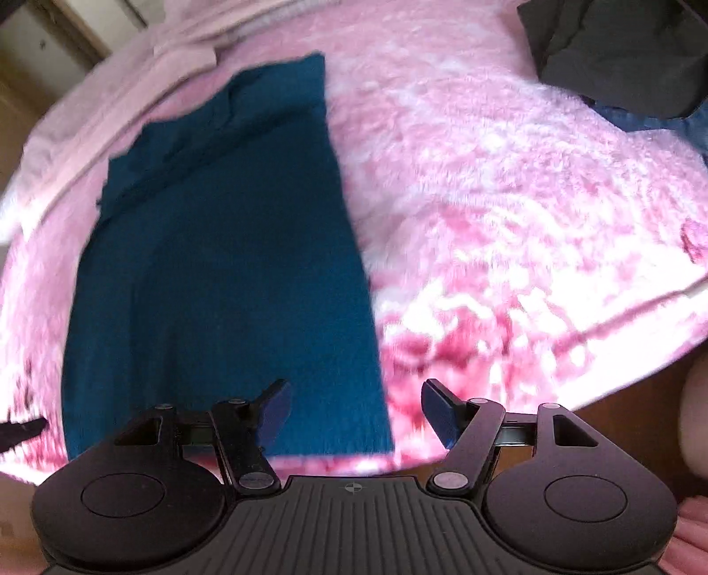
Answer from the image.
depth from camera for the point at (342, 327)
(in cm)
23.5cm
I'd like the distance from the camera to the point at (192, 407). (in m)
0.248m
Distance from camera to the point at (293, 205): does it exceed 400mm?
no
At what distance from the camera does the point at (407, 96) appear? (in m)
0.327m
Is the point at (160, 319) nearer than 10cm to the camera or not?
no
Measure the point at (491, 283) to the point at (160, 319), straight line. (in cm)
29.9cm
